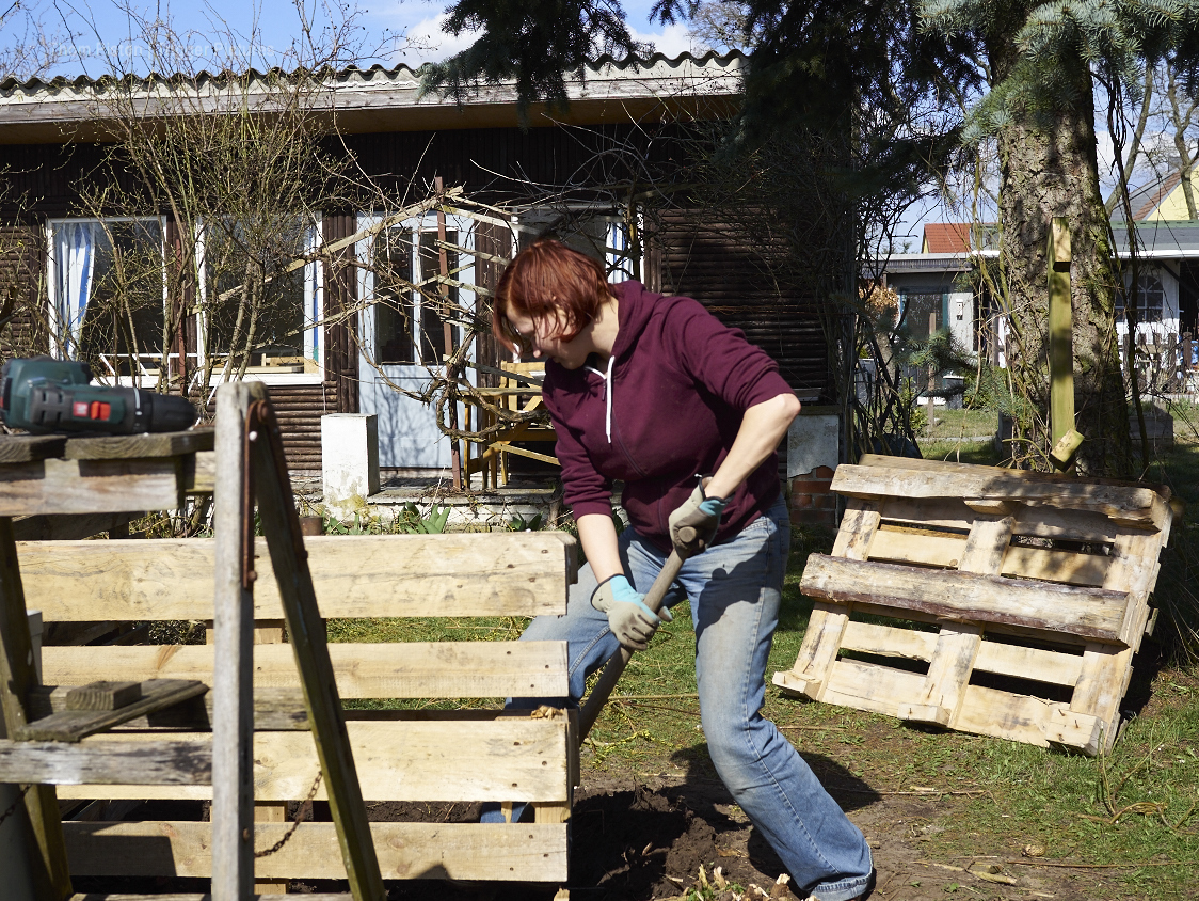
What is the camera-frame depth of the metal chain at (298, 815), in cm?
257.6
